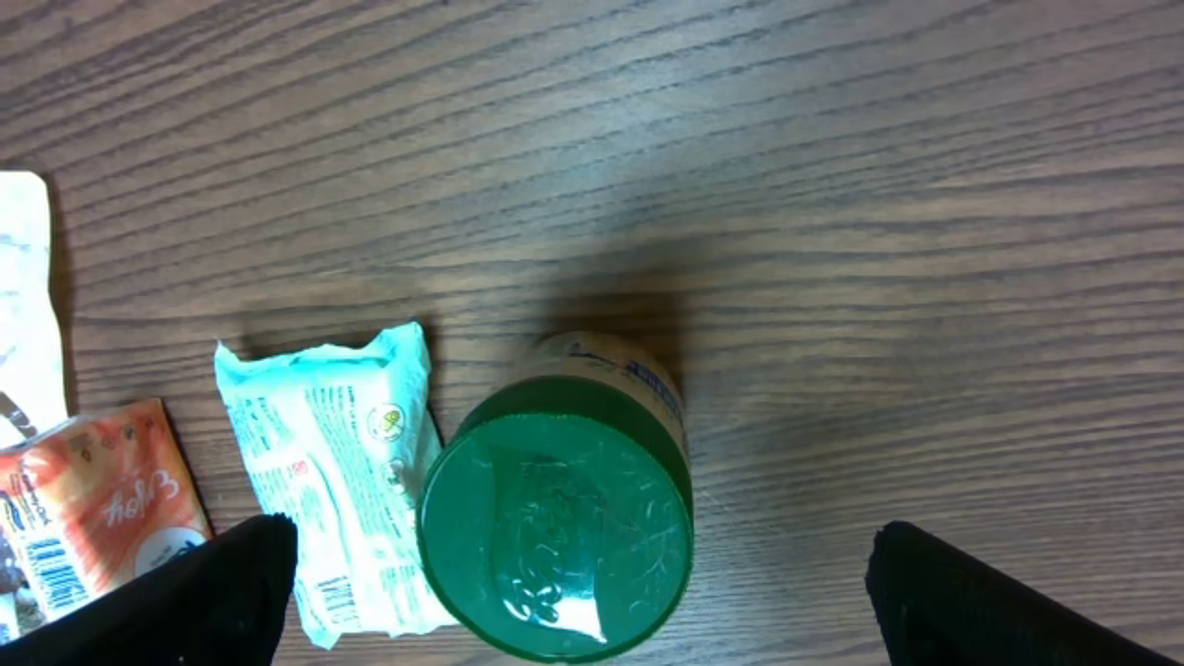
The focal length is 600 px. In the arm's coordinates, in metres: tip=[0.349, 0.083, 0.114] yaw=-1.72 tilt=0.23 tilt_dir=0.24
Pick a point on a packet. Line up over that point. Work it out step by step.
Packet: pixel (326, 404)
Spot straight below the gripper: (601, 456)
Error right in the image ≈ -0.096 m
Error up in the image ≈ -0.012 m (as if seen from straight overhead; perspective puts the point's pixel above the landing spot)
Image right, in the arm's axes = (cos(yaw), sin(yaw)) = (cos(-1.72), sin(-1.72)) = (-0.149, -0.989)
Image up, in the arm's axes = (-sin(yaw), cos(yaw)) = (0.989, -0.149)
Move = error right × image right + error up × image up = -0.096 × (-0.149, -0.989) + (-0.012) × (0.989, -0.149) = (0.002, 0.097) m
Target = tip + move = (0.349, 0.083) + (0.002, 0.097) = (0.351, 0.180) m
Distance to move = √(0.002² + 0.097²) = 0.097 m
Lined up to begin with (within 0.02 m)? 0.097 ≥ 0.02, so no
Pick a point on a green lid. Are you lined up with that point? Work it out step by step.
Green lid: pixel (557, 493)
Spot straight below the gripper: (601, 456)
Error right in the image ≈ -0.010 m
Error up in the image ≈ -0.009 m
Image right, in the arm's axes = (cos(yaw), sin(yaw)) = (cos(-1.72), sin(-1.72)) = (-0.149, -0.989)
Image up, in the arm's axes = (-sin(yaw), cos(yaw)) = (0.989, -0.149)
Move = error right × image right + error up × image up = -0.010 × (-0.149, -0.989) + (-0.009) × (0.989, -0.149) = (-0.007, 0.011) m
Target = tip + move = (0.349, 0.083) + (-0.007, 0.011) = (0.342, 0.094) m
Distance to move = √((-0.007)² + 0.011²) = 0.013 m
Lined up (within 0.02 m)? 0.013 < 0.02, so yes
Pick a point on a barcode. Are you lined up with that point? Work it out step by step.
Barcode: pixel (335, 589)
Spot straight below the gripper: (601, 456)
Error right in the image ≈ -0.105 m
Error up in the image ≈ -0.091 m
Image right, in the arm's axes = (cos(yaw), sin(yaw)) = (cos(-1.72), sin(-1.72)) = (-0.149, -0.989)
Image up, in the arm's axes = (-sin(yaw), cos(yaw)) = (0.989, -0.149)
Move = error right × image right + error up × image up = -0.105 × (-0.149, -0.989) + (-0.091) × (0.989, -0.149) = (-0.074, 0.117) m
Target = tip + move = (0.349, 0.083) + (-0.074, 0.117) = (0.275, 0.200) m
Distance to move = √((-0.074)² + 0.117²) = 0.138 m
Lined up (within 0.02 m)? 0.138 ≥ 0.02, so no
